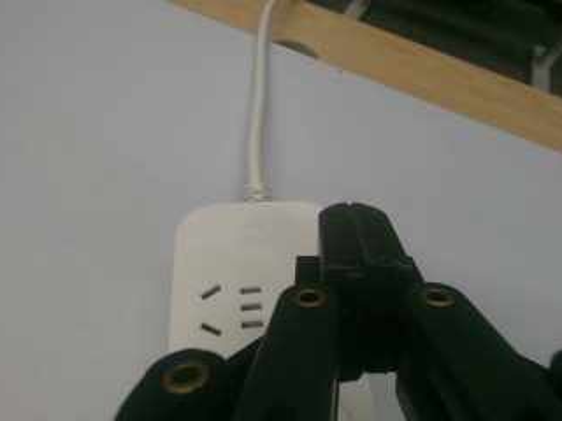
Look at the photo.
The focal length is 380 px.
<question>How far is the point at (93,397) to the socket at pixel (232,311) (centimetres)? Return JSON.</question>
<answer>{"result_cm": 6.6}</answer>
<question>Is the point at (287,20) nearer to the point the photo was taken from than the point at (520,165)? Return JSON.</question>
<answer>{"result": false}</answer>
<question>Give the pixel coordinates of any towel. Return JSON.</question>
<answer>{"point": null}</answer>
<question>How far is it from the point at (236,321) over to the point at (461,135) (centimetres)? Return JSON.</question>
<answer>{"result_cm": 19.7}</answer>
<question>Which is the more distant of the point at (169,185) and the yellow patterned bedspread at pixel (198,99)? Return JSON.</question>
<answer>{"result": null}</answer>
